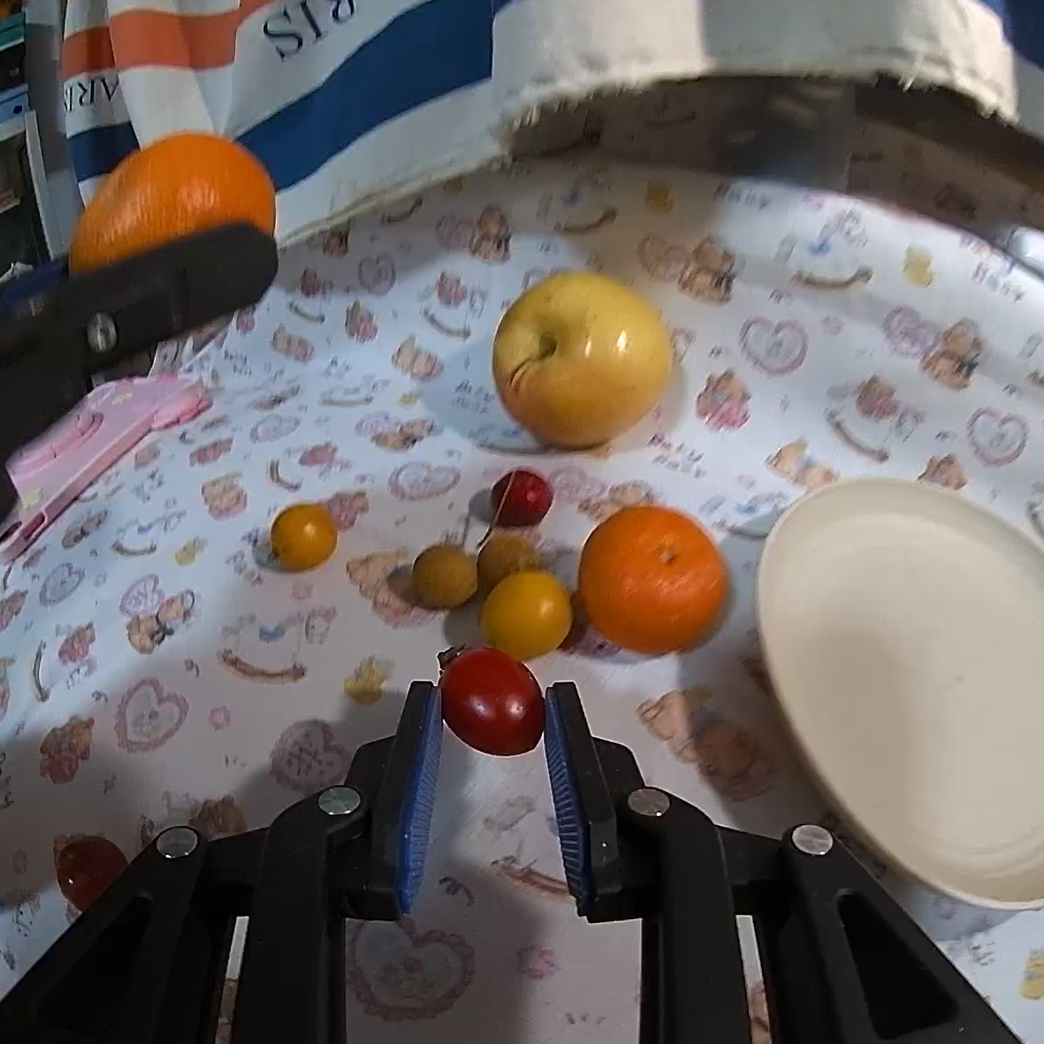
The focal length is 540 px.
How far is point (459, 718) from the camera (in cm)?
11.5
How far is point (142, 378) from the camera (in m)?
0.455
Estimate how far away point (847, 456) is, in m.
0.240
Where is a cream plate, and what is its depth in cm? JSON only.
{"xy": [951, 689], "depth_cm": 14.4}
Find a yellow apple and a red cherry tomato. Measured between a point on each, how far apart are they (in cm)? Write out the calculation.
Yellow apple: at (582, 354), depth ≈ 23.2 cm
Red cherry tomato: at (490, 693), depth ≈ 11.4 cm
Gap in the image plane ≈ 12.8 cm
Depth gap = 23.2 − 11.4 = 11.8 cm
Distance = √(gap in the image plane² + depth gap²) = √(12.8² + 11.8²) = 17.4 cm
